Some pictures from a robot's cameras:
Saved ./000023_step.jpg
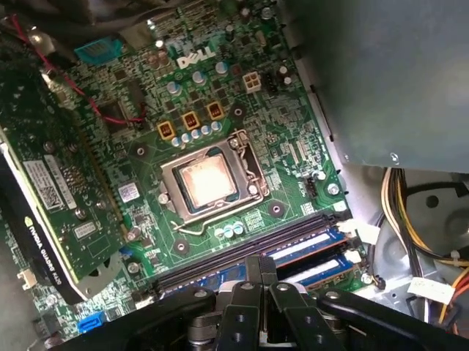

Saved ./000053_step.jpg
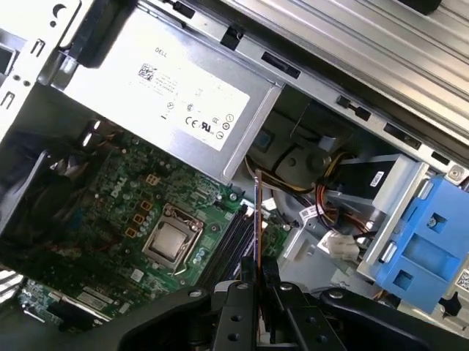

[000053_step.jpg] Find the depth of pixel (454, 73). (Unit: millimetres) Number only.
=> 352
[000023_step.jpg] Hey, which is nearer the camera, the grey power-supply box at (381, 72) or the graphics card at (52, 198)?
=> grey power-supply box
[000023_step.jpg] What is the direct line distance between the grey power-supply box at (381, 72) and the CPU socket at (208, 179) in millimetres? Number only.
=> 123
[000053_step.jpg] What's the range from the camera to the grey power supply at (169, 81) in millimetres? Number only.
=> 196
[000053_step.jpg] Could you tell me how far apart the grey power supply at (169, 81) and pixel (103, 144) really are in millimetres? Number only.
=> 143
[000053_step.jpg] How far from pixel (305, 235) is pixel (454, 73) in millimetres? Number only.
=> 271
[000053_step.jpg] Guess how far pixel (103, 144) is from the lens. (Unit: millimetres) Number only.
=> 301
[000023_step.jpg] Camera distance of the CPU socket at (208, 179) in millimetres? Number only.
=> 204
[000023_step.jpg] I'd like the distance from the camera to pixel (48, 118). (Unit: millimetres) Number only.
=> 172
